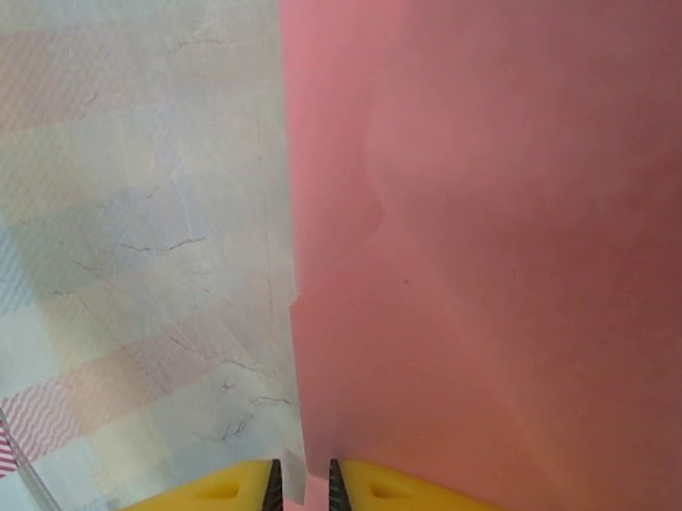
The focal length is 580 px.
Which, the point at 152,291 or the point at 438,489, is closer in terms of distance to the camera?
the point at 438,489

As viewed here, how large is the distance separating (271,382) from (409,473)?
34 millimetres

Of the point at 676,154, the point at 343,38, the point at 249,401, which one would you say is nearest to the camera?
the point at 676,154

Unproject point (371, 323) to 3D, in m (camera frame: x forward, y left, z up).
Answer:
(0.078, -0.004, -0.009)

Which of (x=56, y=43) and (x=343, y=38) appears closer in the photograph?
(x=343, y=38)

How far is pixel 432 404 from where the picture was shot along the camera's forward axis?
0.245ft

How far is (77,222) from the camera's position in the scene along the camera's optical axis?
15.9 cm

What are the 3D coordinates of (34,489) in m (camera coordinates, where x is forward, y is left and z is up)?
(0.534, 0.299, -0.229)

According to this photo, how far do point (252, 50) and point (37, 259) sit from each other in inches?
6.60

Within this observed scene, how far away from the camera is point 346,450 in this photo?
94 millimetres

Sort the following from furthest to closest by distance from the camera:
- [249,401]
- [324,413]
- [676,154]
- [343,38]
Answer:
[249,401] → [324,413] → [343,38] → [676,154]

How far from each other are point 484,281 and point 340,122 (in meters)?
0.026

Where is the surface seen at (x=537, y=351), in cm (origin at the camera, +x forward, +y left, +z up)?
(6.1, -2.0, -1.0)

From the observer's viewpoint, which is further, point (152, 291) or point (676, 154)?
point (152, 291)

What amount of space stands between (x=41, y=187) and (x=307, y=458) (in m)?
0.126

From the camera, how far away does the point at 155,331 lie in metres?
0.142

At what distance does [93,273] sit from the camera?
16.4 centimetres

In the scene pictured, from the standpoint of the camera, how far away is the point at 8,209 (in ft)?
0.715

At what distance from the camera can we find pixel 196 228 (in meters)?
0.108

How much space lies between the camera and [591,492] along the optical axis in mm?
62

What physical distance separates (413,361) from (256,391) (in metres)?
0.047

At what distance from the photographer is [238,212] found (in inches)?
3.73

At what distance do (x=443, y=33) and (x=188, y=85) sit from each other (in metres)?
0.051
